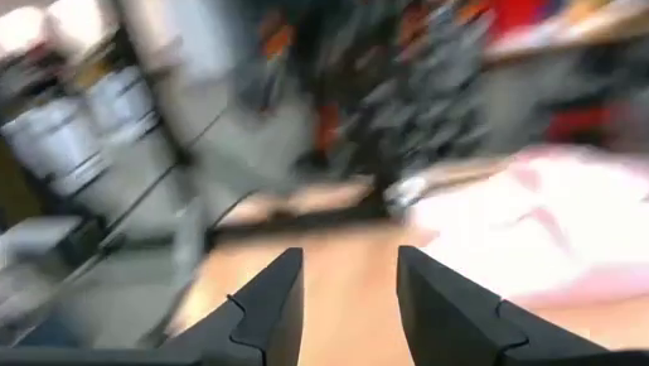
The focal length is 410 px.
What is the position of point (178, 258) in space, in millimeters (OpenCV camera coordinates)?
(-309, 158, 840)

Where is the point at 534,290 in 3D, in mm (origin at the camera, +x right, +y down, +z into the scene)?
(271, 139, 529)

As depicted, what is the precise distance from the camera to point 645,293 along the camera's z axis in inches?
20.39

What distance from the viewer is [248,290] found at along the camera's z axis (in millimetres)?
76

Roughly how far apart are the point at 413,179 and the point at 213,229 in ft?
1.408

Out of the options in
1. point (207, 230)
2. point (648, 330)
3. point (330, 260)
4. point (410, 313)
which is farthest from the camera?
point (207, 230)

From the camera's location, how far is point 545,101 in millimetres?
2650

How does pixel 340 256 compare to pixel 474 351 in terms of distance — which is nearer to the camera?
pixel 474 351

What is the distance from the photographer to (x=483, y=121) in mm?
2494

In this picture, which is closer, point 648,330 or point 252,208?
point 648,330

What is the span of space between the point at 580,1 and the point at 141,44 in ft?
7.961

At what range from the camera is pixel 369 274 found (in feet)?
2.175

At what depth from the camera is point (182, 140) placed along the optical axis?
2.471 feet

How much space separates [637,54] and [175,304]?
2.672 m

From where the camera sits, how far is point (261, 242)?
821mm

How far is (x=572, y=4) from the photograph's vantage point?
2260 millimetres

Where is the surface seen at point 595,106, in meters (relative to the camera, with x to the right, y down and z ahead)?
(1.619, -0.455, 2.488)

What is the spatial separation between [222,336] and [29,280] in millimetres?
1571

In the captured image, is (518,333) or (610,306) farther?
(610,306)

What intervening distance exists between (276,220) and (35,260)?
103.0 centimetres

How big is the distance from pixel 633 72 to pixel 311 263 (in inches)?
97.08

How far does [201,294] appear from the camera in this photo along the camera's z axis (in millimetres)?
708

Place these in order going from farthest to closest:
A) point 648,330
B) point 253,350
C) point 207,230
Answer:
1. point 207,230
2. point 648,330
3. point 253,350
